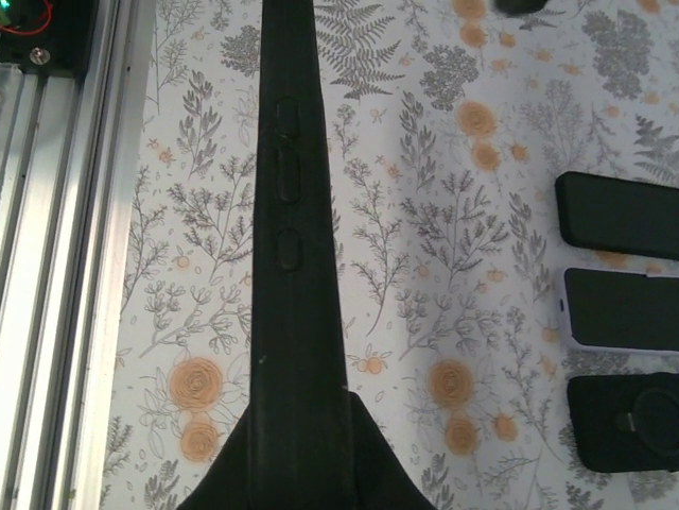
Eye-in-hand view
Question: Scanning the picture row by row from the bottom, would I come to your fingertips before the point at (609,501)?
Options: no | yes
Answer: no

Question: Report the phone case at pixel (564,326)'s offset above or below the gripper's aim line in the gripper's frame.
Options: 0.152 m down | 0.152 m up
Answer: 0.152 m down

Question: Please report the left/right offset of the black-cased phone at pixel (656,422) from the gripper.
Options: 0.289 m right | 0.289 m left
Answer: 0.289 m right

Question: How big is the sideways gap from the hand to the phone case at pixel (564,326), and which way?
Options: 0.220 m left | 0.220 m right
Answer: 0.220 m right

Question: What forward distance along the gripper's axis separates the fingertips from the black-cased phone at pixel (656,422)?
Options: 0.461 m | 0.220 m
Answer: 0.220 m

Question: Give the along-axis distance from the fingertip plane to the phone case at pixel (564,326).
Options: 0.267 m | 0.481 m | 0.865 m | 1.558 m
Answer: 0.267 m

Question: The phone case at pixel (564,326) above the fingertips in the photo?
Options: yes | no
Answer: yes

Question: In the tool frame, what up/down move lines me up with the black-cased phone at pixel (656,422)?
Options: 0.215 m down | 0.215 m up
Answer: 0.215 m down

